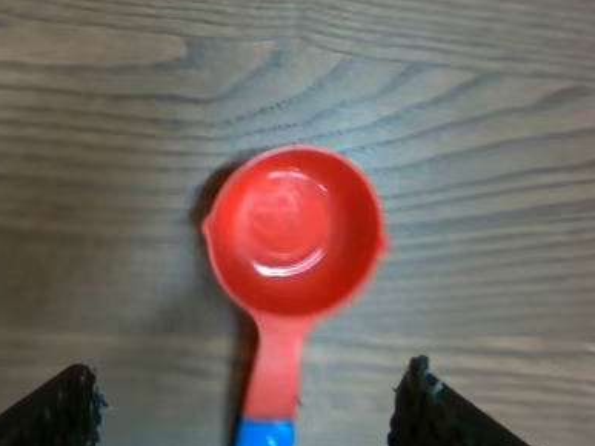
[request] Which lies at a shorter distance from the camera: the spot at pixel <458, 439> or the spot at pixel <526, 225>?
[reply] the spot at pixel <458, 439>
[request] Taking depth into account, what's the distance between the spot at pixel <345, 103> and the spot at pixel <475, 62> (metres)?
[reply] 0.065m
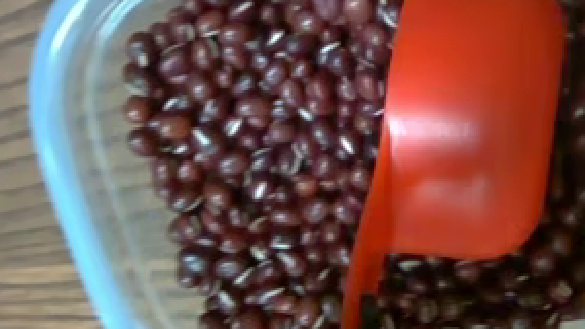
[request] Taking depth into account, what's the distance between the spot at pixel <228, 27> and the spot at pixel <115, 116> (metres)?
[reply] 0.032m
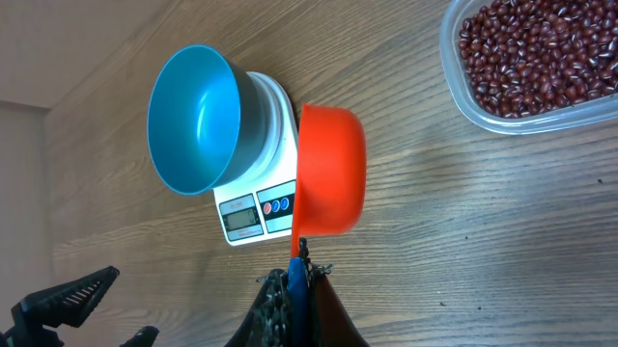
[request] Taking depth into account, what's the distance between the spot at pixel <512, 46> and the spot at pixel <473, 206> (metres)?
[reply] 0.135m
